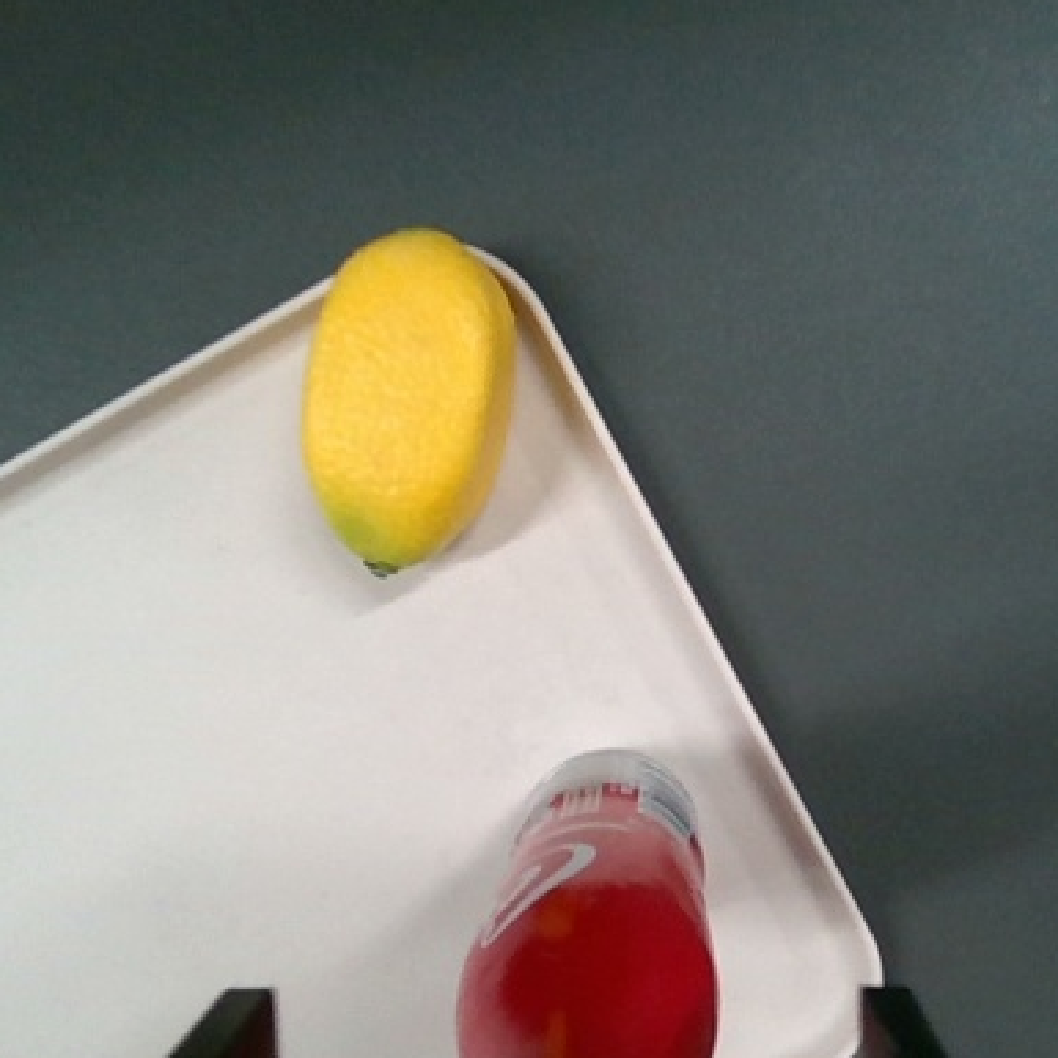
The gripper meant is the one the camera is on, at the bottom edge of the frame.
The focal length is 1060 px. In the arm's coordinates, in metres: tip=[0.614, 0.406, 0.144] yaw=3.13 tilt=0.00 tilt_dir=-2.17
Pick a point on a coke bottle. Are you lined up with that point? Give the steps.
Coke bottle: at (586, 982)
Spot straight below the gripper: (559, 988)
Gap right in the image ≈ 0.004 m
Gap up in the image ≈ -0.001 m
Image right, in the arm's axes = (cos(yaw), sin(yaw)) = (cos(3.13), sin(3.13)) = (-1.000, 0.012)
Image up, in the arm's axes = (-sin(yaw), cos(yaw)) = (-0.012, -1.000)
Move = gap right × image right + gap up × image up = 0.004 × (-1.000, 0.012) + (-0.001) × (-0.012, -1.000) = (-0.004, 0.001) m
Goal = tip + move = (0.614, 0.406) + (-0.004, 0.001) = (0.610, 0.407) m
Distance to move = √((-0.004)² + 0.001²) = 0.004 m
Lined up (within 0.02 m)? 0.004 < 0.02, so yes
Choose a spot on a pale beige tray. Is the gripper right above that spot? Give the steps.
Pale beige tray: at (64, 762)
Spot straight below the gripper: (559, 988)
Gap right in the image ≈ -0.150 m
Gap up in the image ≈ 0.006 m
Image right, in the arm's axes = (cos(yaw), sin(yaw)) = (cos(3.13), sin(3.13)) = (-1.000, 0.012)
Image up, in the arm's axes = (-sin(yaw), cos(yaw)) = (-0.012, -1.000)
Move = gap right × image right + gap up × image up = -0.150 × (-1.000, 0.012) + 0.006 × (-0.012, -1.000) = (0.150, -0.008) m
Goal = tip + move = (0.614, 0.406) + (0.150, -0.008) = (0.764, 0.398) m
Distance to move = √(0.150² + (-0.008)²) = 0.150 m
Lined up (within 0.02 m)? 0.150 ≥ 0.02, so no
